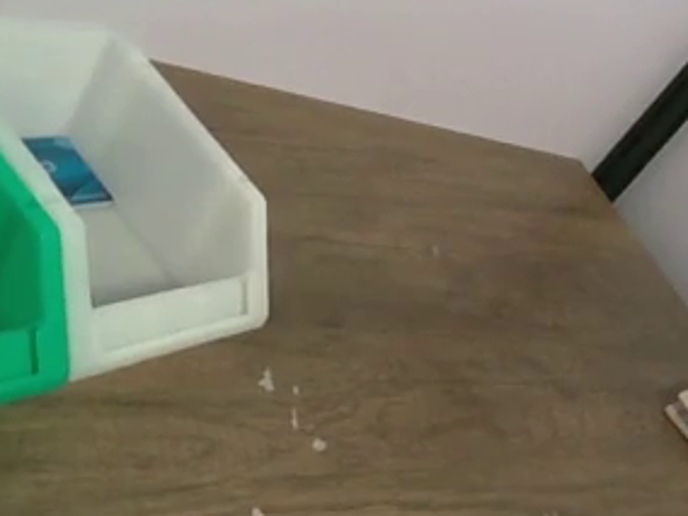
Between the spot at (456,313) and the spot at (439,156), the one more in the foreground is the spot at (456,313).
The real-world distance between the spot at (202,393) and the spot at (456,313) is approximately 9.0 inches.
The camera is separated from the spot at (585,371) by 27.3 inches.
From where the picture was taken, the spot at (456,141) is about 34.1 inches away.
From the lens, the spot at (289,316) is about 22.4 inches away.
